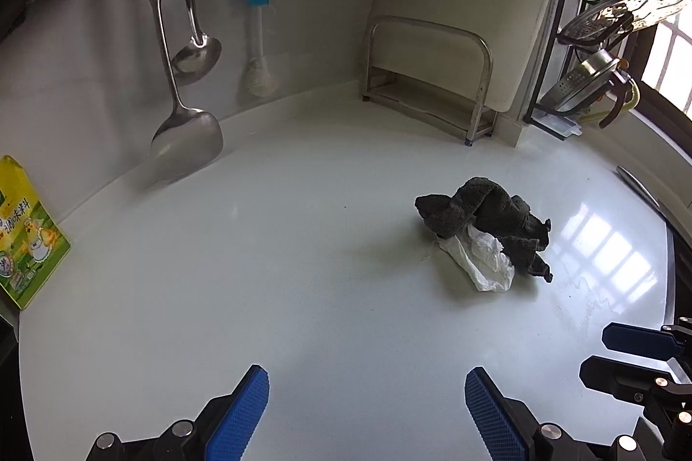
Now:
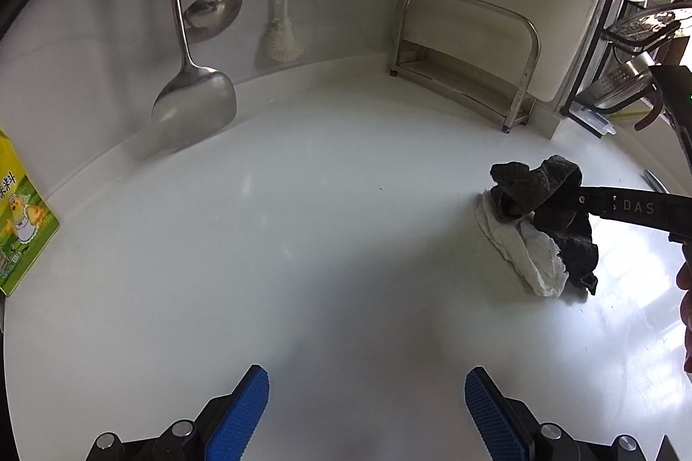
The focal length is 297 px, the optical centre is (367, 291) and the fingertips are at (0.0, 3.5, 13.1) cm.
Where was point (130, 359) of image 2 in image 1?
[139, 364]
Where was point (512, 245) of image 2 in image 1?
[453, 249]
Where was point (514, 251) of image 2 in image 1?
[455, 254]
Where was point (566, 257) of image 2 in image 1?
[509, 252]
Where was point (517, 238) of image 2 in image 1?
[456, 243]
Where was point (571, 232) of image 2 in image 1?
[510, 231]
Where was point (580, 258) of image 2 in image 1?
[521, 251]
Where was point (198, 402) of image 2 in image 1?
[199, 404]
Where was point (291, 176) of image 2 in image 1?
[271, 201]
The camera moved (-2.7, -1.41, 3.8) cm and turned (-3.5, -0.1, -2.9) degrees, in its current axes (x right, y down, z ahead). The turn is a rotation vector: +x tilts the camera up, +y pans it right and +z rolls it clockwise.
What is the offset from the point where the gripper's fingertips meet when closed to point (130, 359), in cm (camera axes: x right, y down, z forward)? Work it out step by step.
In image 1: (139, 364)
Lens distortion: too large to triangulate
Depth by eye: about 15.0 cm
Right of the camera: about -16.1 cm
Down from the camera: about 4.6 cm
Offset = (right, down, depth) - fingertips = (-16.1, 4.6, 15.0) - (0.0, 3.5, 13.1) = (-16.1, 1.1, 1.9) cm
Between the fingers? no
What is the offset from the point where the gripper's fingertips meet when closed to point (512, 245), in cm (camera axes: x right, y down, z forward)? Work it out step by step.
In image 1: (453, 249)
Lens distortion: too large to triangulate
Depth by eye: about 19.8 cm
Right of the camera: about 10.6 cm
Down from the camera: about -3.4 cm
Offset = (right, down, depth) - fingertips = (10.6, -3.4, 19.8) - (0.0, 3.5, 13.1) = (10.6, -6.9, 6.7) cm
Between the fingers? no
